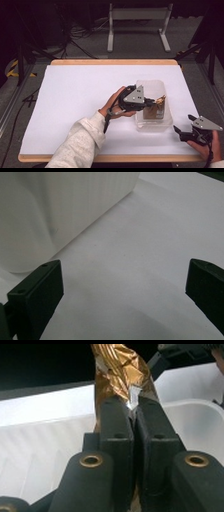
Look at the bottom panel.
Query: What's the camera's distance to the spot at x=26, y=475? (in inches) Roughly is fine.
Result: approximately 11 in
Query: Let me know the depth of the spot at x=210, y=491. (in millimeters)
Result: approximately 63 mm
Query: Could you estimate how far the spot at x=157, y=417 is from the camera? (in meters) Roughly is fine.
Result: approximately 0.10 m
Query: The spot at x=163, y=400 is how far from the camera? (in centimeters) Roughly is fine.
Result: approximately 36 cm
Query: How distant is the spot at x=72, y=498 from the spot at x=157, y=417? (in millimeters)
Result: approximately 48 mm
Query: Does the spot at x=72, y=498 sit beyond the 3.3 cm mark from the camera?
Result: yes
